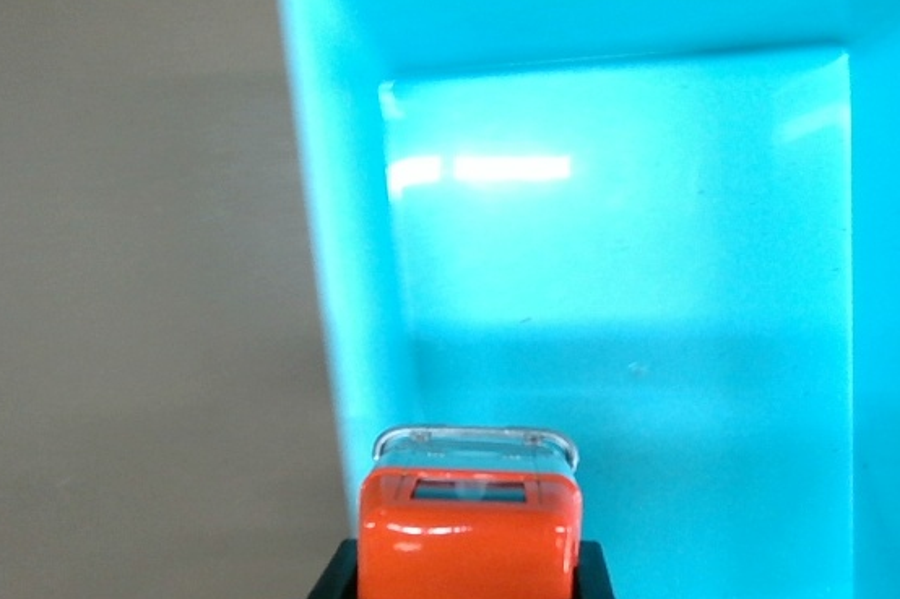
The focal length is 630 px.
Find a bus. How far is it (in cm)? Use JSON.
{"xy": [470, 508], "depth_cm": 12.9}
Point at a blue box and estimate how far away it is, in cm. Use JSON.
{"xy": [686, 211], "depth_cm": 30.3}
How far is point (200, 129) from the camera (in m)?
0.29
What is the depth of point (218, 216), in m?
0.30
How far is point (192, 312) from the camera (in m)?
0.30
